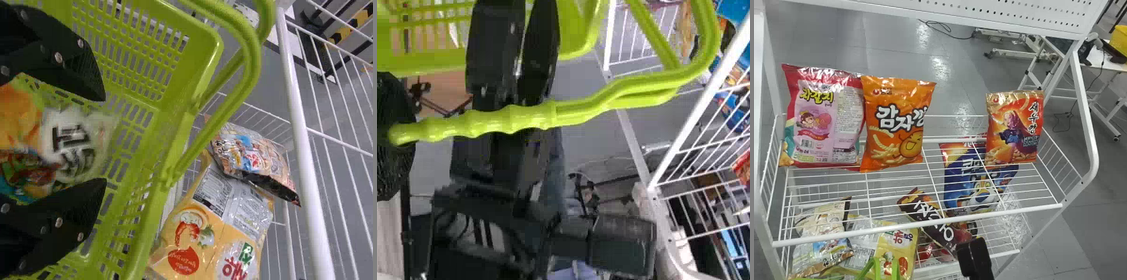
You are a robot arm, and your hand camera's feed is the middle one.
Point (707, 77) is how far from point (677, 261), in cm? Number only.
32.2

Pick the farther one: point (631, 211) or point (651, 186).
point (631, 211)

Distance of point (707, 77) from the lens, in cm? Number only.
66.5

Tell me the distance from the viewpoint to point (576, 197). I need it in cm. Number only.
326.9

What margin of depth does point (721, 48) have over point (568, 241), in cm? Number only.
31.2

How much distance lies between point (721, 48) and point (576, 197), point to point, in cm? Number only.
276.3

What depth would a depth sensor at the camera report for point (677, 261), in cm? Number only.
63.7

